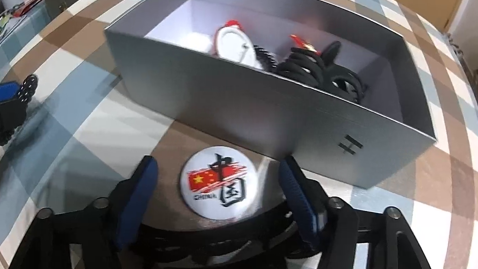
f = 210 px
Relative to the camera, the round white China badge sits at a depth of 10.9 cm.
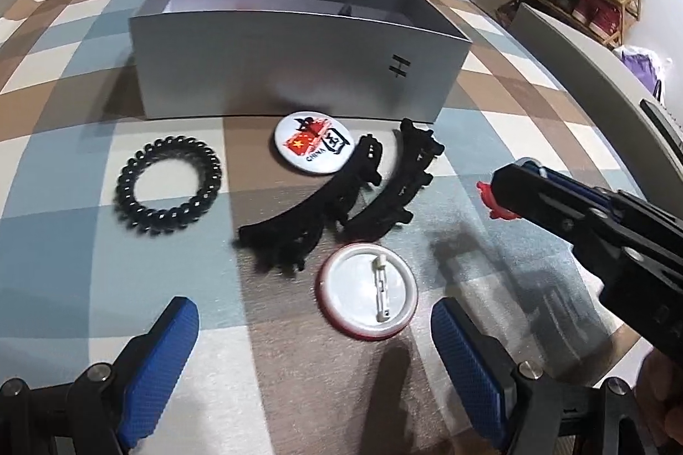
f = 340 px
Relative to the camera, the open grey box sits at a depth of 16.4 cm.
